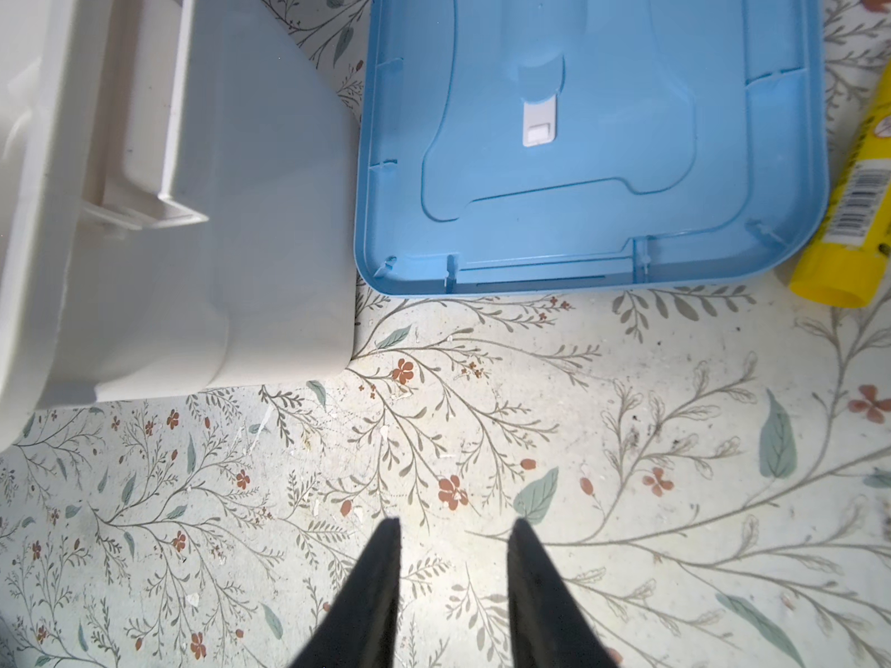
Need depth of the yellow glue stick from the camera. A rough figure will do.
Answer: 6 inches
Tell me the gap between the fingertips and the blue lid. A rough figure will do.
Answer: 8 inches
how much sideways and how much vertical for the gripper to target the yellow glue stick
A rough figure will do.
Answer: right 6 inches, then up 2 inches
